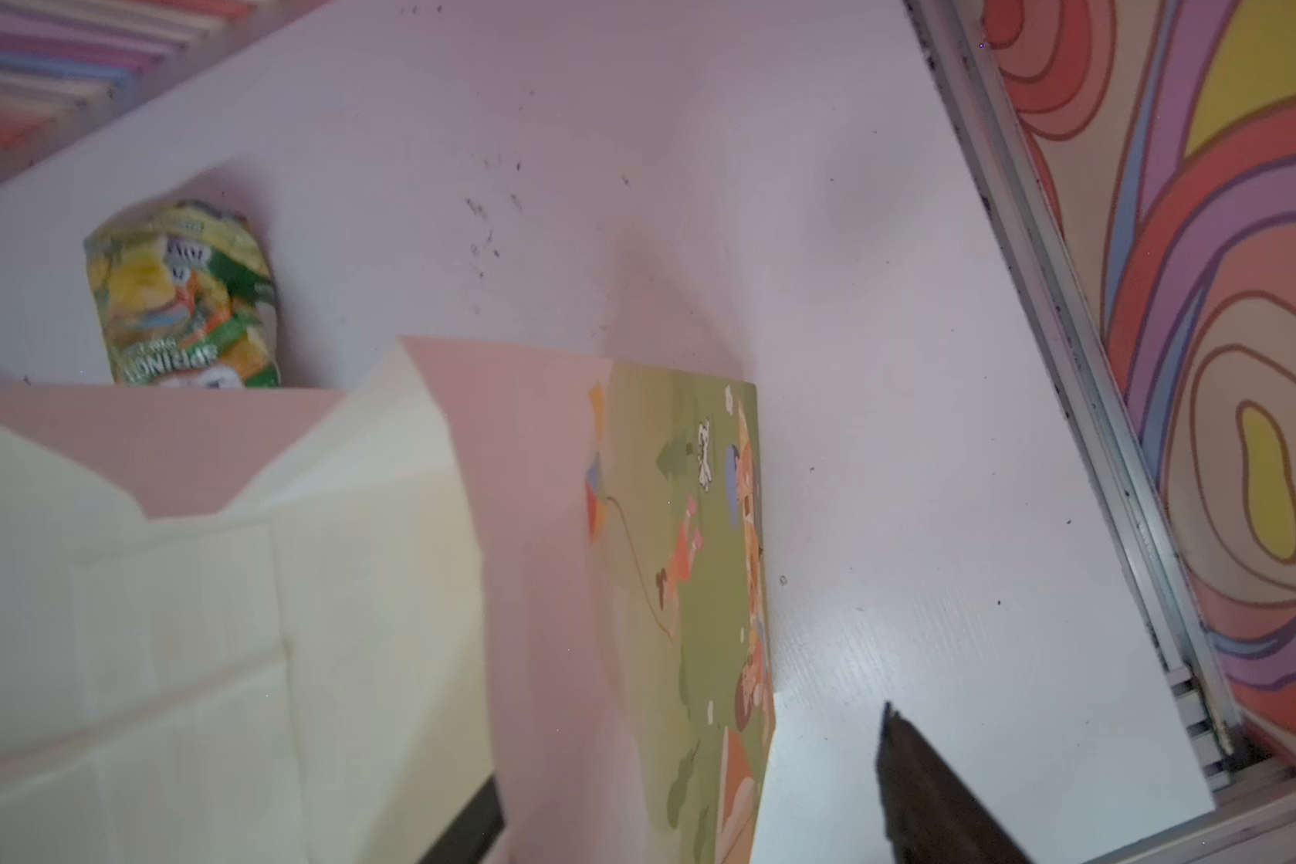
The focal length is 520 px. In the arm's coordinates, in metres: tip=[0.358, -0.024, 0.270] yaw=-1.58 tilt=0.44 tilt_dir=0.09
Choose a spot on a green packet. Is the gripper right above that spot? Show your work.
Green packet: pixel (177, 268)
Where the gripper would land: (726, 523)
Gap right in the picture ≈ -0.327 m
Gap up in the picture ≈ 0.152 m
Picture right, in the arm's axes = (cos(yaw), sin(yaw)) = (cos(-1.58), sin(-1.58)) = (-0.009, -1.000)
Picture up, in the arm's axes = (-sin(yaw), cos(yaw)) = (1.000, -0.009)
Move = gap right × picture right + gap up × picture up = -0.327 × (-0.009, -1.000) + 0.152 × (1.000, -0.009) = (0.155, 0.326) m
Target = tip + move = (0.358, -0.024) + (0.155, 0.326) = (0.513, 0.302) m
Length of the move = √(0.155² + 0.326²) = 0.361 m
Lined up (within 0.02 m)? 0.361 ≥ 0.02, so no
